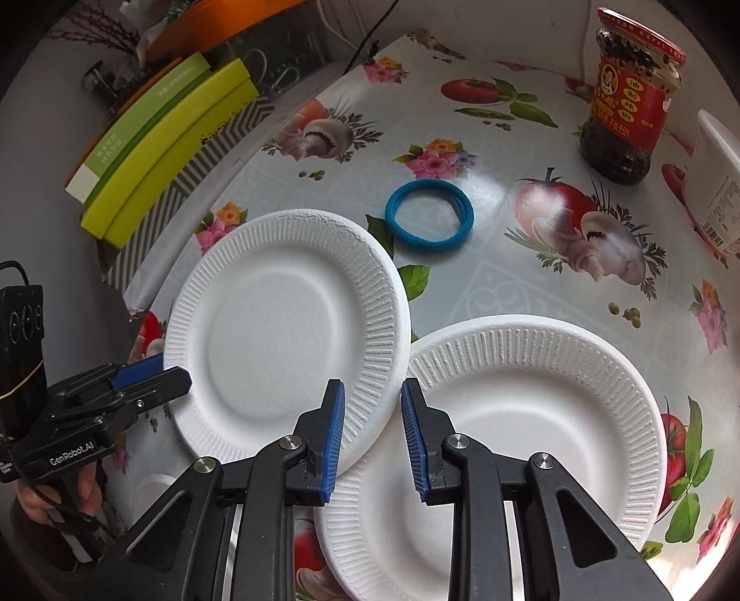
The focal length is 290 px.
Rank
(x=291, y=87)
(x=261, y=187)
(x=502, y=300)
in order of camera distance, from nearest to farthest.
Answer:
(x=502, y=300), (x=261, y=187), (x=291, y=87)

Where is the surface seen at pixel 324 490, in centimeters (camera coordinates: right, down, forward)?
(-1.2, 4.7, 6.4)

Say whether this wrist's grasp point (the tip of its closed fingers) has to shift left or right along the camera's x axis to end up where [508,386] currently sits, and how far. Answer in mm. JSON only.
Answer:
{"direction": "right", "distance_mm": 63}

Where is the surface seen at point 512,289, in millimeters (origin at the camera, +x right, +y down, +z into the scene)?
(76, -13, 139)

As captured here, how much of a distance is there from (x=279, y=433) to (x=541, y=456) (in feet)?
0.42

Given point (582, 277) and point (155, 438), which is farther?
point (155, 438)

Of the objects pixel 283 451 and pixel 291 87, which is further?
pixel 291 87

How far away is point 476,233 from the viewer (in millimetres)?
156

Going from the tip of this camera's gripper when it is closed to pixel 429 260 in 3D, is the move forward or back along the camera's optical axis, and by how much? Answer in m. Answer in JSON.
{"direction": "forward", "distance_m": 0.028}

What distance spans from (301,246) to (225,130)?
0.857 ft

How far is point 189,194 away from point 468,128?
326mm

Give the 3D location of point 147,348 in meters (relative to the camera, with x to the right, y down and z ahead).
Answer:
(-0.203, 0.031, 0.200)

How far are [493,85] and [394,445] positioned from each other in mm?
346

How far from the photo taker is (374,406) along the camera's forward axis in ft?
0.40

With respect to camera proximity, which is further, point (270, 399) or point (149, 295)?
point (149, 295)

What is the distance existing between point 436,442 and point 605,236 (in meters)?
0.17

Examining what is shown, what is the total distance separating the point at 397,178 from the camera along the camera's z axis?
0.617ft

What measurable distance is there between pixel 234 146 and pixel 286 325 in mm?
298

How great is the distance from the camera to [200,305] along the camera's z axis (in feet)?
0.59

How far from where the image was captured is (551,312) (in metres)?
0.13

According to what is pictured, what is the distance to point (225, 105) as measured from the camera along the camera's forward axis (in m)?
0.25

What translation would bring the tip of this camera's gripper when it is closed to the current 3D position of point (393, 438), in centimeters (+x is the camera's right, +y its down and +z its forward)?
(1.1, 2.5, 0.0)

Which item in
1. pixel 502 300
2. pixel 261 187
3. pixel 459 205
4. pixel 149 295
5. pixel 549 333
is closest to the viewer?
pixel 549 333

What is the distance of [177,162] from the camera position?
24.7 centimetres

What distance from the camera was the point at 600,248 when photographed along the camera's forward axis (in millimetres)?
129

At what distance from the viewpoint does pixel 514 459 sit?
0.07 meters

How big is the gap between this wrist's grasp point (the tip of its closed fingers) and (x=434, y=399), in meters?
0.03
